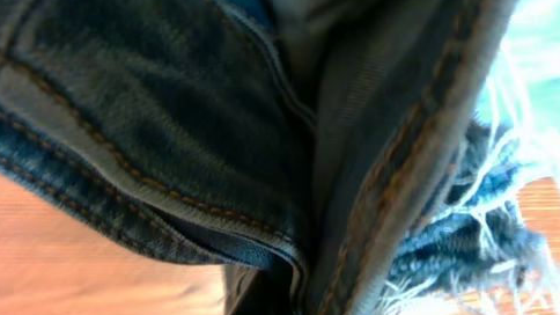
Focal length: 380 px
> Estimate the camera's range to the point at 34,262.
332 mm.
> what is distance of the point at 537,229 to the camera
308 mm.
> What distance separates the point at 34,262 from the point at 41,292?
30 mm.
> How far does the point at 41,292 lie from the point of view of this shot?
341 mm.
